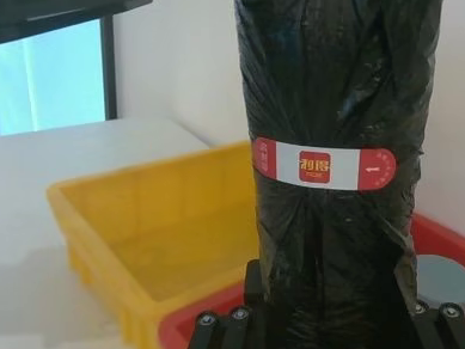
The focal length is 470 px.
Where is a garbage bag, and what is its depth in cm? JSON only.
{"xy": [337, 43], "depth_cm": 9.8}
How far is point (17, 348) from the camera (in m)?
0.33
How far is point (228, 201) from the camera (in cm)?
49.6
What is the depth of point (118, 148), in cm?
60.4
